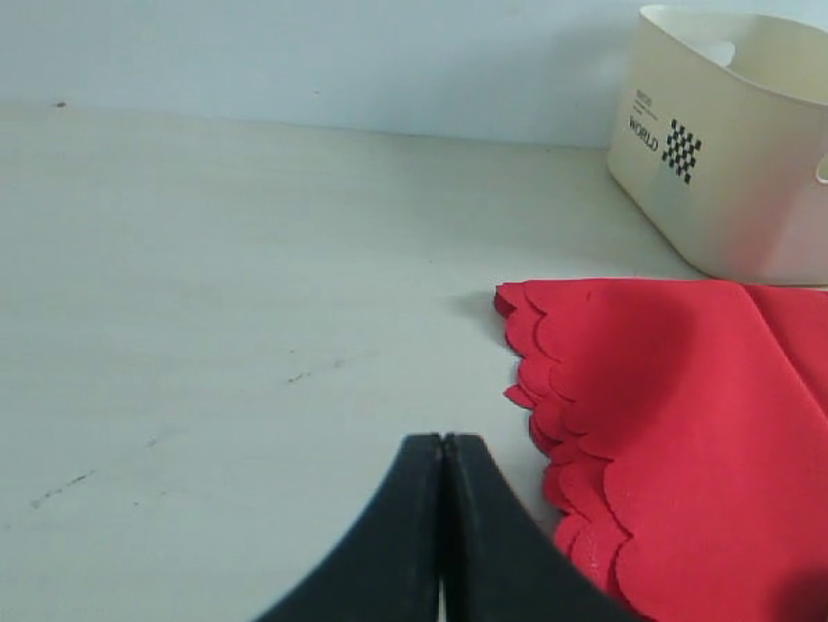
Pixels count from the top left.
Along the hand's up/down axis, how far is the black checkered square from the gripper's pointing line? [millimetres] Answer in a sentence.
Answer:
For the arm to point straight at the black checkered square, its up/down shift in the gripper's own frame is 4 mm up.
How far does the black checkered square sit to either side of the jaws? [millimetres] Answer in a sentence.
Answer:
Lining my fingers up with the black checkered square takes a sideways move of 175 mm to the right.
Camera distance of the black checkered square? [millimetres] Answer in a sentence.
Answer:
The black checkered square appears at a camera distance of 497 mm.
